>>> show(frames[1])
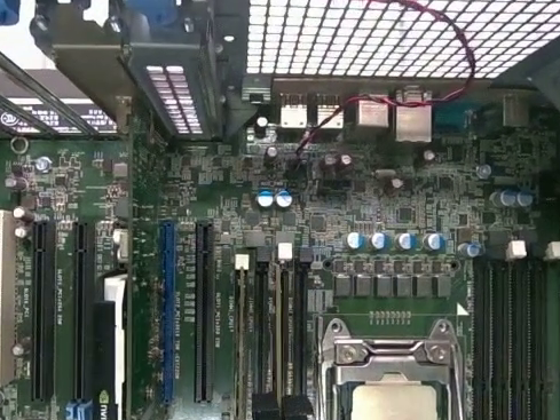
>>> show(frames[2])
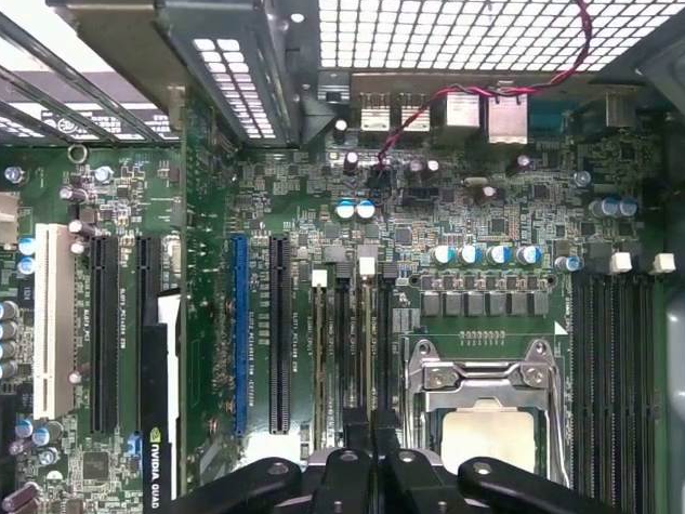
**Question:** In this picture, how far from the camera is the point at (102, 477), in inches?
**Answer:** 7.7 inches

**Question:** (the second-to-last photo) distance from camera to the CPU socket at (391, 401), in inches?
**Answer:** 8.9 inches

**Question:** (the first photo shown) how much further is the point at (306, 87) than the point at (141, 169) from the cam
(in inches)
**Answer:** 1.6 inches

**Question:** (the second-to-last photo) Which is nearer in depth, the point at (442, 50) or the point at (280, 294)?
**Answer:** The point at (442, 50)

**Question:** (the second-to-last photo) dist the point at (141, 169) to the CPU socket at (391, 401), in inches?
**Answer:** 6.5 inches

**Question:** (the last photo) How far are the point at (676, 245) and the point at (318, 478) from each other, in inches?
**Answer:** 8.0 inches

